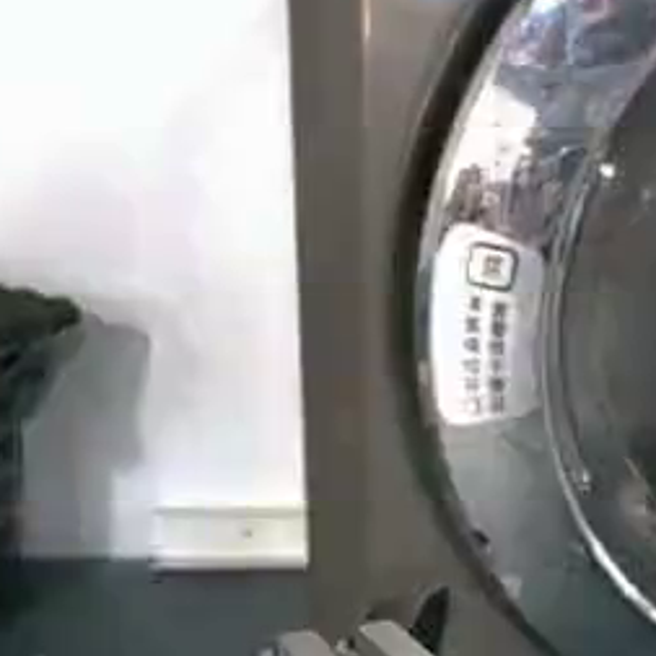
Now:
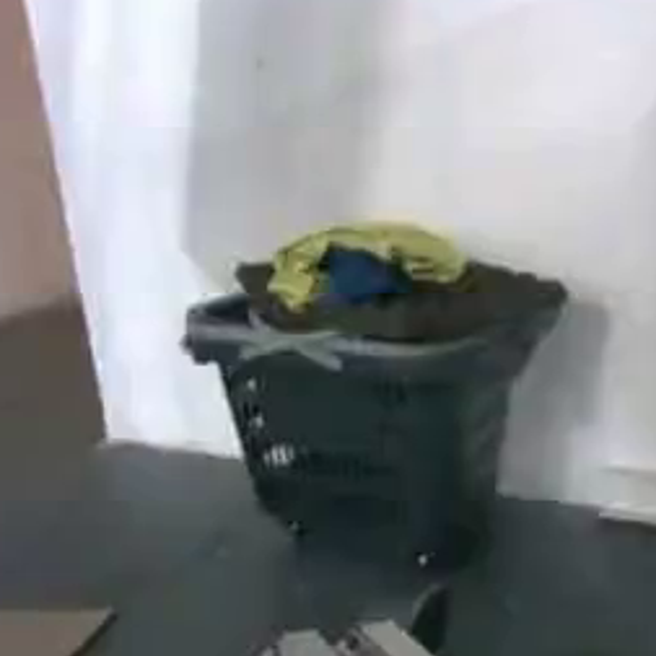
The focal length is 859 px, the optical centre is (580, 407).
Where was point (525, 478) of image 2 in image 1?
[53, 535]
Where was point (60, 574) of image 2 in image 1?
out of view
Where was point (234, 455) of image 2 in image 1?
out of view
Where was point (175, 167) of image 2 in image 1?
out of view
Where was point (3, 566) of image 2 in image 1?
out of view
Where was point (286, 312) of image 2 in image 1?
out of view
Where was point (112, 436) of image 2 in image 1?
out of view
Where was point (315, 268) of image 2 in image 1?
out of view
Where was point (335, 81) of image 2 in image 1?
out of view
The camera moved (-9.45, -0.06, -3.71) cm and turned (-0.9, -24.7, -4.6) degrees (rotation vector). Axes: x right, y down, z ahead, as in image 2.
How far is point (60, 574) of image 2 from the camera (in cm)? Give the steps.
Same point in image 1: out of view, so can't triangulate
Estimated depth ~ 124.0 cm
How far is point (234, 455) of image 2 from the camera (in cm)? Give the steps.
Same point in image 1: out of view, so can't triangulate
Estimated depth ~ 165.5 cm
